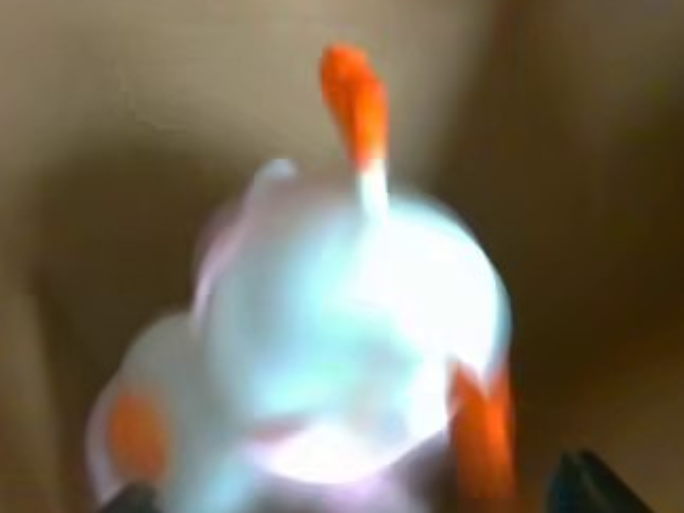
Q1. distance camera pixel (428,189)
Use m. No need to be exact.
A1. approx. 0.18 m

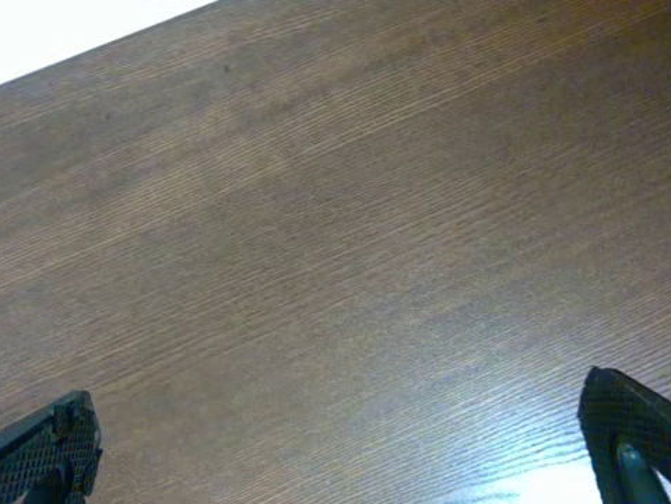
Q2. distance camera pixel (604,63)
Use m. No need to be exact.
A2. approx. 0.36 m

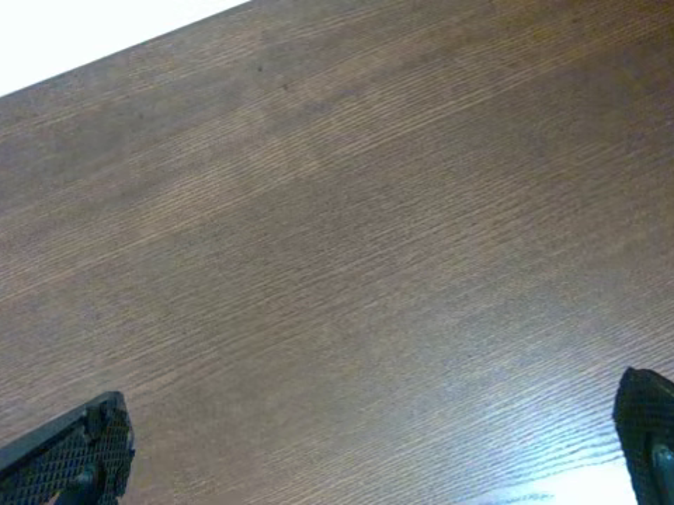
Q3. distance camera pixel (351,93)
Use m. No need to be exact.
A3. approx. 0.35 m

